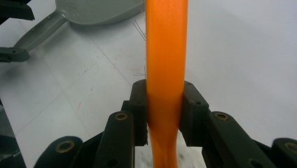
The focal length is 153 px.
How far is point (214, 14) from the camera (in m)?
0.222
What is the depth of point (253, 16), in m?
0.207
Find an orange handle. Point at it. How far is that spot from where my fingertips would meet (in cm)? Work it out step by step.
Where the fingertips would meet: at (160, 92), depth ≈ 11.2 cm
Orange handle: at (166, 63), depth ≈ 8.2 cm
Ahead = object depth - fingertip depth = 8.2 - 11.2 = -3.0 cm
Right of the fingertips ≈ 0.1 cm
Down from the fingertips ≈ -1.8 cm
Straight-line distance = sqrt(ahead^2 + right^2 + down^2) = sqrt((-3.0)^2 + 0.1^2 + (-1.8)^2) = 3.5 cm
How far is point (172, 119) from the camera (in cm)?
9.0
